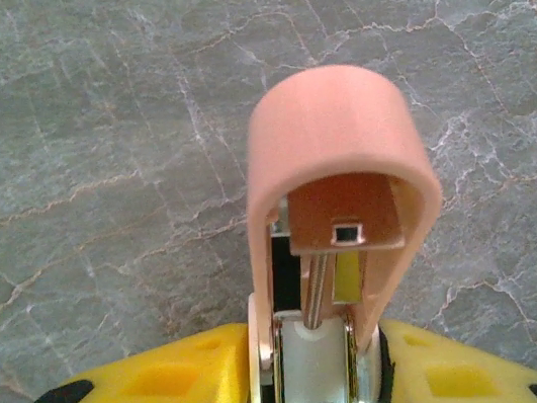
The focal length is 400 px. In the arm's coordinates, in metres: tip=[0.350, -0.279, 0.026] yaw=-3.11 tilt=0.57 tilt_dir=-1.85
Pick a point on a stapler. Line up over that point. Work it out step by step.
Stapler: at (331, 144)
Spot straight below the gripper: (310, 342)
Gap right in the picture ≈ -0.007 m (measured parallel to the ground, though from here the point appears right of the landing spot)
Gap up in the picture ≈ 0.035 m
Picture right, in the arm's axes = (cos(yaw), sin(yaw)) = (cos(-3.11), sin(-3.11)) = (-1.000, -0.032)
Picture up, in the arm's axes = (-sin(yaw), cos(yaw)) = (0.032, -1.000)
Move = gap right × picture right + gap up × picture up = -0.007 × (-1.000, -0.032) + 0.035 × (0.032, -1.000) = (0.008, -0.035) m
New position = tip + move = (0.350, -0.279) + (0.008, -0.035) = (0.358, -0.314) m
Length of the move = √(0.008² + (-0.035)²) = 0.036 m
Already lined up (within 0.02 m)? 0.036 ≥ 0.02, so no
